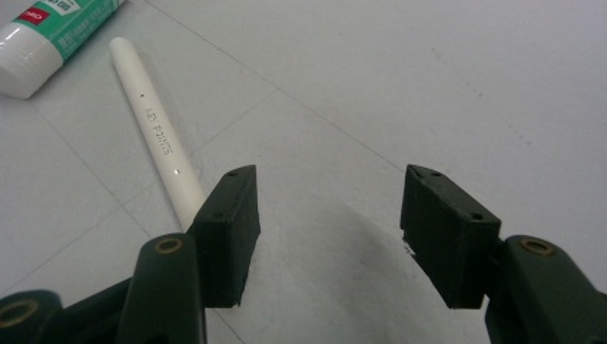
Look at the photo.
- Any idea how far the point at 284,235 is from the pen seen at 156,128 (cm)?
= 7.1
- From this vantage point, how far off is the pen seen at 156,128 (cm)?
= 13.3
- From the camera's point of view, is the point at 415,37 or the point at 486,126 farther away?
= point at 415,37
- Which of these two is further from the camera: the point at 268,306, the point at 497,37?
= point at 497,37
